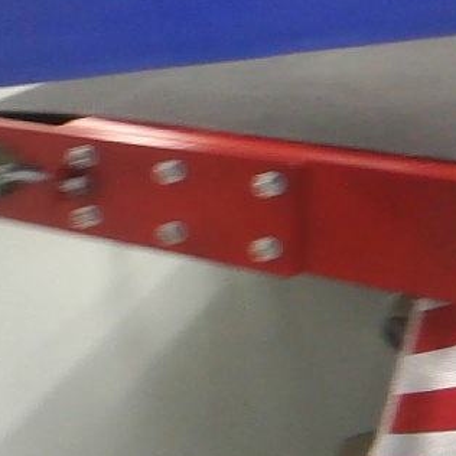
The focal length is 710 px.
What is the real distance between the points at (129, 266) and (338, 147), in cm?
144.6
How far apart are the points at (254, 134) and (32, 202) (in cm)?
22.6
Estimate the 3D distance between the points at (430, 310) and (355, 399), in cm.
54.5
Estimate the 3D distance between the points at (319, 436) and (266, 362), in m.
0.25
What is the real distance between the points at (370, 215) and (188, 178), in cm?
15.1
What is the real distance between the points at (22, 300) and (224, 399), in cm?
67.3
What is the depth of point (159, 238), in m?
0.62
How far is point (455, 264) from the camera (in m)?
0.51
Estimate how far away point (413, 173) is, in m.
0.51
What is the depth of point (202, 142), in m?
0.58
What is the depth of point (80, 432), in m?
1.37
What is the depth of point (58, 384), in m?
1.51
